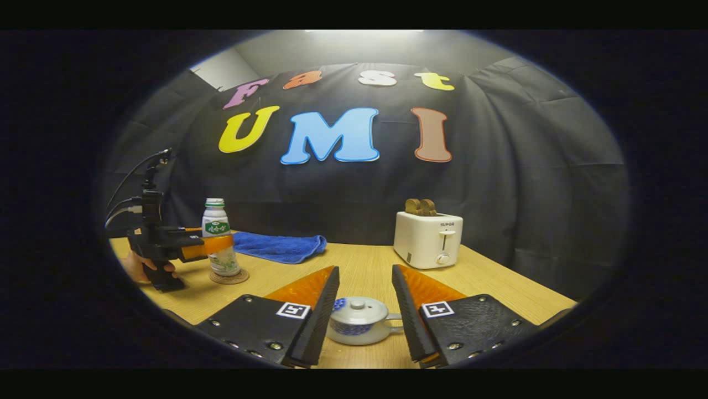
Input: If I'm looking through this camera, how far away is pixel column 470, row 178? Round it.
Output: 54 centimeters.
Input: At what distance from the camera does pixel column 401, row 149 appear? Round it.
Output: 56 centimeters.
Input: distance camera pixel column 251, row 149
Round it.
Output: 60 centimeters.
